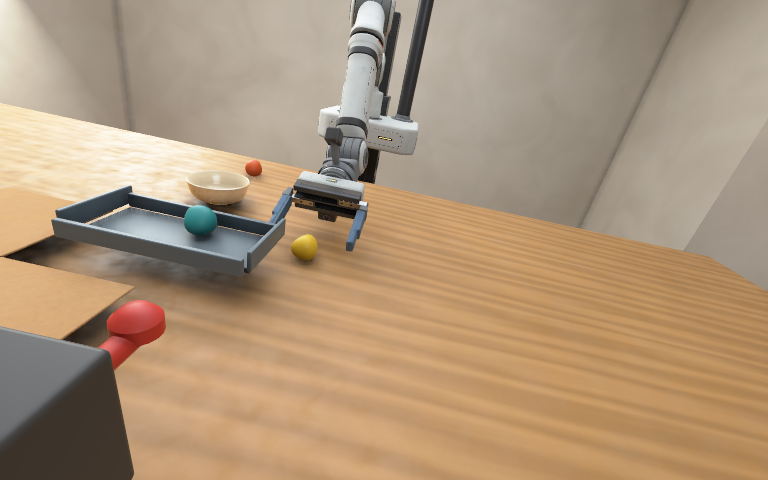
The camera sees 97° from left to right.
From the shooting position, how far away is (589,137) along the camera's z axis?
2.323m

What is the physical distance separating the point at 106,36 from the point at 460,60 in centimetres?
233.1

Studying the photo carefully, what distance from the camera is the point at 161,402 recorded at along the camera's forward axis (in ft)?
0.944

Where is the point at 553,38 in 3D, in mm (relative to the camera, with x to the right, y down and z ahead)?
(1045, -1242, 2112)

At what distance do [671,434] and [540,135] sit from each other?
2320 millimetres

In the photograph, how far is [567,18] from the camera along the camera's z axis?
2063 mm

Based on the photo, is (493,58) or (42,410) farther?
(493,58)

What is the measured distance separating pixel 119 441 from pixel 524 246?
753 millimetres

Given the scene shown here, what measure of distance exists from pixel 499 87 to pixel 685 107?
3.263 ft

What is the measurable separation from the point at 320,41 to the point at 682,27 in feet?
7.081

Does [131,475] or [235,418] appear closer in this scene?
[131,475]

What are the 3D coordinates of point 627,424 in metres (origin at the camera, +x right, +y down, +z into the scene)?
(0.258, 0.196, 0.363)

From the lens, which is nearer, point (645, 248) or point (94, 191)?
point (94, 191)

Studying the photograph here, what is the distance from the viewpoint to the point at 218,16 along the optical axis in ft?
7.352

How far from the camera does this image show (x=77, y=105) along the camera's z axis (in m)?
2.166

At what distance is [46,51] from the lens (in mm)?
1923

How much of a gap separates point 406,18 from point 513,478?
2.442m

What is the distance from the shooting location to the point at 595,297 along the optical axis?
611 millimetres

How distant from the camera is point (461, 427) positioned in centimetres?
32.1

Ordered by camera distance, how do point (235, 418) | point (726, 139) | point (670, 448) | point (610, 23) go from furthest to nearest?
1. point (610, 23)
2. point (726, 139)
3. point (670, 448)
4. point (235, 418)

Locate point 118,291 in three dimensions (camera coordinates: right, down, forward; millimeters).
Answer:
(-275, 53, 355)

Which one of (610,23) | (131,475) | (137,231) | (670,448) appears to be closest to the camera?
(131,475)

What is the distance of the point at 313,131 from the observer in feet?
8.156
